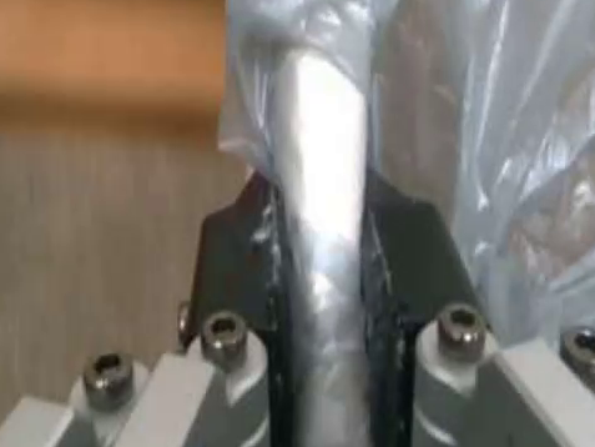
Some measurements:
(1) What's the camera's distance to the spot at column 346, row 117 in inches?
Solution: 5.2
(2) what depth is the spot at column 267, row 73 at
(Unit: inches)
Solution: 5.7
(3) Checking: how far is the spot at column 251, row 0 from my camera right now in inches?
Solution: 5.4
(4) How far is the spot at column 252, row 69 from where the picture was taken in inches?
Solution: 5.8
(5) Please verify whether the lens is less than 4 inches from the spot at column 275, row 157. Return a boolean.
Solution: false
